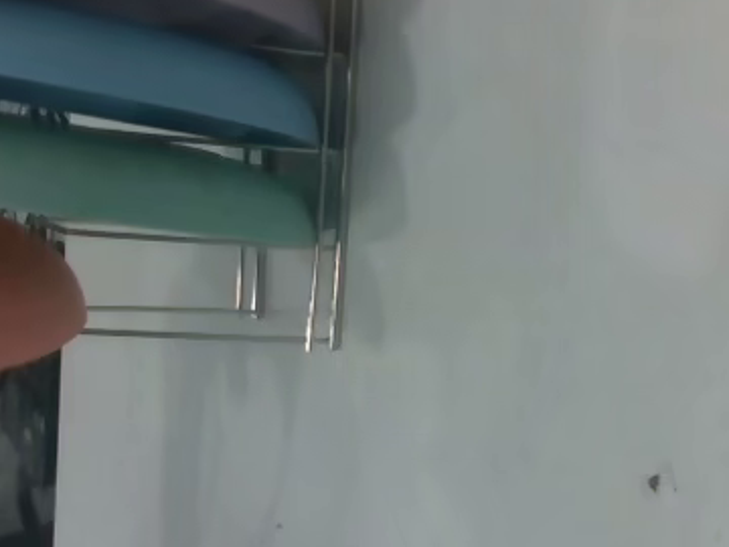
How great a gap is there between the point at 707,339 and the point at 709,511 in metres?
0.040

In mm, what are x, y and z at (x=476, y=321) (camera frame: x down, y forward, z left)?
(15, 381, -35)

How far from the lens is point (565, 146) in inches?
13.57

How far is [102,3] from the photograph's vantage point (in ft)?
1.232

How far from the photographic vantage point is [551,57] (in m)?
0.354

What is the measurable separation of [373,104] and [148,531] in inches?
13.06

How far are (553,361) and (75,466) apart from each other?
22.44 inches

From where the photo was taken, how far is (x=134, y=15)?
0.380 metres

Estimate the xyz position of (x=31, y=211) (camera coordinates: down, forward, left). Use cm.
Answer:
(-1.8, 35.9, 9.6)

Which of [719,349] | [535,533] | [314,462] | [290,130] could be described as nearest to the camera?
[719,349]

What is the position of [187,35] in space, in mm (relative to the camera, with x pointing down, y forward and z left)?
(-73, 386, 55)

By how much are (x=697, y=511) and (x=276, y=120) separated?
189 mm

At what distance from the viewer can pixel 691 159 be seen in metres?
0.297

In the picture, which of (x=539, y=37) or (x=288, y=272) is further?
(x=288, y=272)

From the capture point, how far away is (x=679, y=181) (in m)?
0.301

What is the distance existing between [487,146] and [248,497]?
237 millimetres

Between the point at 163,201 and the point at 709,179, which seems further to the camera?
the point at 163,201

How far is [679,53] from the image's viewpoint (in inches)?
11.98

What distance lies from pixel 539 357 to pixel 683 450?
66 millimetres

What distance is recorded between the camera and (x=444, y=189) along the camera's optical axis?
1.330ft

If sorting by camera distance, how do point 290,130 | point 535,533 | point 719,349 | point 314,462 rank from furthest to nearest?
point 314,462, point 290,130, point 535,533, point 719,349

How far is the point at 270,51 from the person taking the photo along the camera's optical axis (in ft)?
1.414

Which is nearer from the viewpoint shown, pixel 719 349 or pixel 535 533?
pixel 719 349
